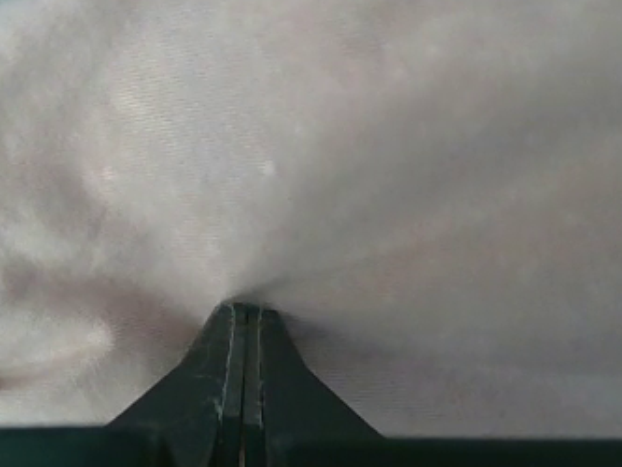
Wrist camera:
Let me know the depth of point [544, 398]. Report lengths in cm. roughly 14.9cm
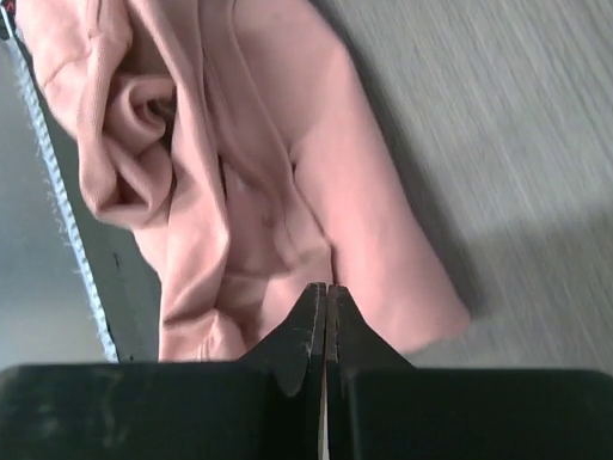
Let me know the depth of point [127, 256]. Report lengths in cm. roughly 37.6cm
